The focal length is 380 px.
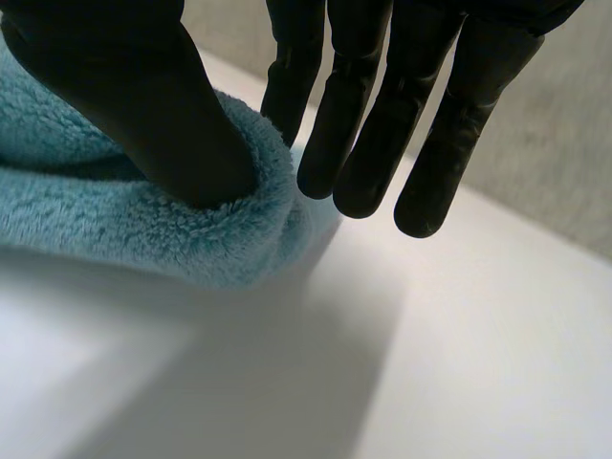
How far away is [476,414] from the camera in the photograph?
0.17m

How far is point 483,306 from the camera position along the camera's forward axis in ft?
0.84

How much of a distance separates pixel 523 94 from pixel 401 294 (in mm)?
468

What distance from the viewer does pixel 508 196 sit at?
1.945 feet

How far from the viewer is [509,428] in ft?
0.56

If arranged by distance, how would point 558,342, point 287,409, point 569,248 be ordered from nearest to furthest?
point 287,409 < point 558,342 < point 569,248

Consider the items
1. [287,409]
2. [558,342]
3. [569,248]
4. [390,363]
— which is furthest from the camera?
[569,248]

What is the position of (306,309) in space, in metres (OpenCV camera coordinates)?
(0.002, 0.040, 0.184)

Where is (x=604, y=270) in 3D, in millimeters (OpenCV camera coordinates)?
(372, 54, 459)

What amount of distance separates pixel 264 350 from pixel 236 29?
68.0 centimetres

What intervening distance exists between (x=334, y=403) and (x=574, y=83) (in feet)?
1.91

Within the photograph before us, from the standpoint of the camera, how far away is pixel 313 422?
13.5 cm

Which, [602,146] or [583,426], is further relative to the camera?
[602,146]

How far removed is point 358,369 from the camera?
16.5cm

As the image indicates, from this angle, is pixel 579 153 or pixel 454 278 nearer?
pixel 454 278

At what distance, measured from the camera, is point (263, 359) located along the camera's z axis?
5.88 inches

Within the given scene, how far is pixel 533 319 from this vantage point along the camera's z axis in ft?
0.89

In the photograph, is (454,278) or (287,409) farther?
(454,278)

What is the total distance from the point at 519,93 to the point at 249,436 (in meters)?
0.60

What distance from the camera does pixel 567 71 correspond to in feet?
1.68

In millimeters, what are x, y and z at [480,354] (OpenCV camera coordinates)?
(100, 72, 210)

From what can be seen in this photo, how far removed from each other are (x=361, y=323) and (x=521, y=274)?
0.22m
